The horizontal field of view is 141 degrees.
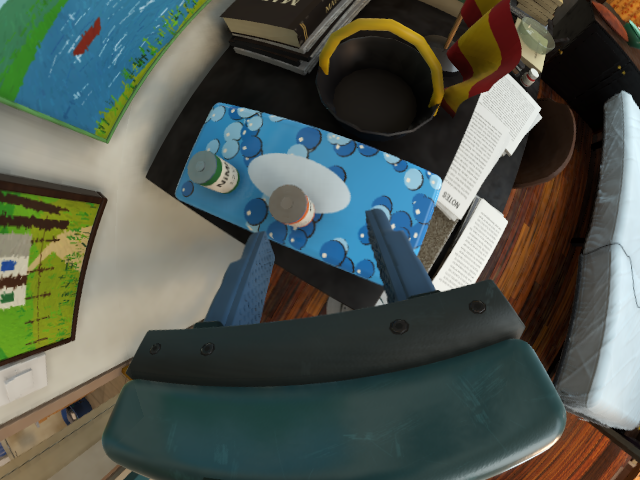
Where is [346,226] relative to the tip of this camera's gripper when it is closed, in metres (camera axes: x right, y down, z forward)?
(0.023, -0.008, 0.061)

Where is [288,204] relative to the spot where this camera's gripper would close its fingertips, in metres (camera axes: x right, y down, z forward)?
(-0.019, -0.020, 0.015)

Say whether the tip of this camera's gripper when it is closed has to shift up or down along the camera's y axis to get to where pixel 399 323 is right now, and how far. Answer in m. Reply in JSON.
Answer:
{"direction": "down", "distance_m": 0.023}

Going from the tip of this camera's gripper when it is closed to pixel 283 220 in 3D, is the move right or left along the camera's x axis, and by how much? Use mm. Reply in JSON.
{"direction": "left", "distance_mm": 23}

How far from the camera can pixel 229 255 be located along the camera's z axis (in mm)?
772

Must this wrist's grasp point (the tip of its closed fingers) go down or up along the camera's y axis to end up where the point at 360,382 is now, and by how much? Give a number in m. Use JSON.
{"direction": "down", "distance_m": 0.032}

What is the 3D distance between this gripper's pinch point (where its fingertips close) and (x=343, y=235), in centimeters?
6.5

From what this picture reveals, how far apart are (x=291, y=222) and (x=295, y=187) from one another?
0.02m

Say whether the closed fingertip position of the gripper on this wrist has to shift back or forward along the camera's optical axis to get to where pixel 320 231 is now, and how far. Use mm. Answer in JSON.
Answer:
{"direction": "forward", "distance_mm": 63}

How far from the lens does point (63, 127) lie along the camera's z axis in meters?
0.15

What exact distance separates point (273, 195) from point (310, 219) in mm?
44

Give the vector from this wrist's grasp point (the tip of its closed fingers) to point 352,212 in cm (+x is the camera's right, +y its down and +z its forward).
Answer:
(2.8, -2.0, 6.1)

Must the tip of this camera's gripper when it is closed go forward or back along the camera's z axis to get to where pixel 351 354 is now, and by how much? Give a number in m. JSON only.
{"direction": "back", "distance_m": 0.099}

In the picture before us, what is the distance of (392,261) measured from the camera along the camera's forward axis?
0.10m

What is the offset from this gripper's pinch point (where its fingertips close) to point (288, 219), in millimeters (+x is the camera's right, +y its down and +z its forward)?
(-19, -11, 17)

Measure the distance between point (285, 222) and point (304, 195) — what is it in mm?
22

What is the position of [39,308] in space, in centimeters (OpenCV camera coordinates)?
(-33.1, 8.1, 17.0)

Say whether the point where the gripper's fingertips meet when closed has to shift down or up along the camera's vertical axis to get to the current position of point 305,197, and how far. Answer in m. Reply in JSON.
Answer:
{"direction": "up", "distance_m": 0.025}

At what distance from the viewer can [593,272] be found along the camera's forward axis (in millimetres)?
760

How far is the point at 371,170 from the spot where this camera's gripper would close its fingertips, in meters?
0.09
